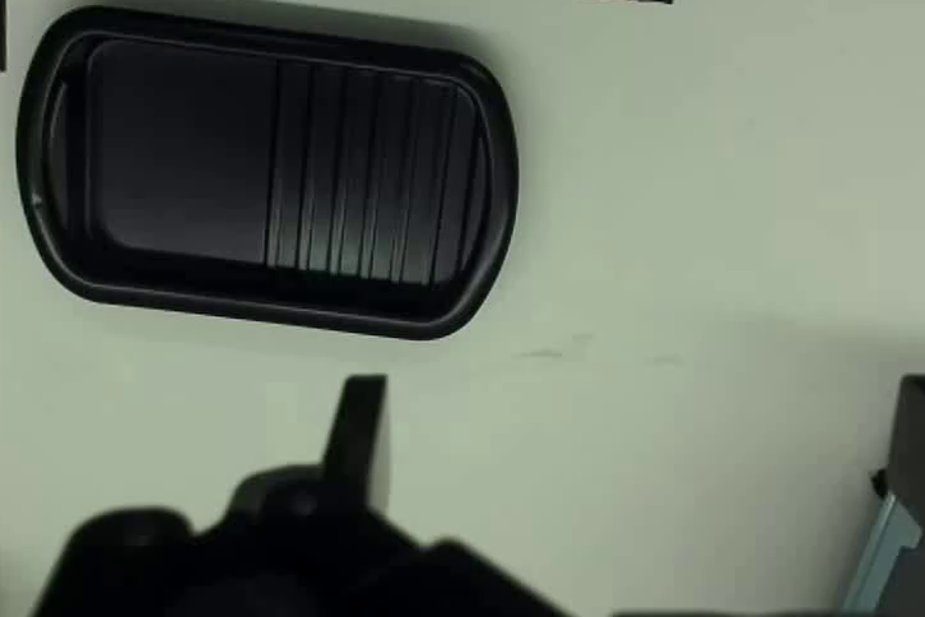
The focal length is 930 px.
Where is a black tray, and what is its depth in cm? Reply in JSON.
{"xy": [272, 171], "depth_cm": 50.5}
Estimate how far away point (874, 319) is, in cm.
52.9
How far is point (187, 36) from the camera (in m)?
0.476
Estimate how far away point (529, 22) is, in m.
0.483
